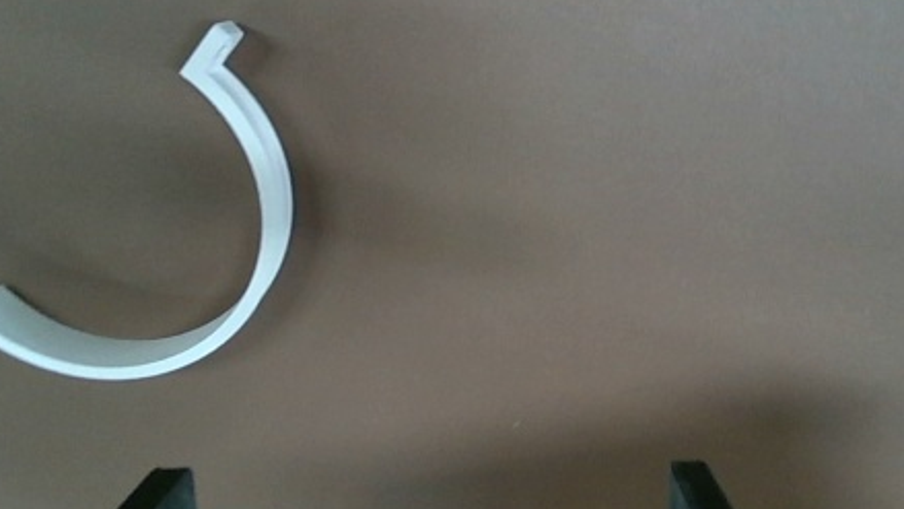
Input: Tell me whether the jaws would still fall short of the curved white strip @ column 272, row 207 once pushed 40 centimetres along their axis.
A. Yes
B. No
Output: B
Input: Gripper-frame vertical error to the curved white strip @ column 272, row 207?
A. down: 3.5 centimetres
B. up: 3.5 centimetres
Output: B
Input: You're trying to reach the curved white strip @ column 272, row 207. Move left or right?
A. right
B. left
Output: B
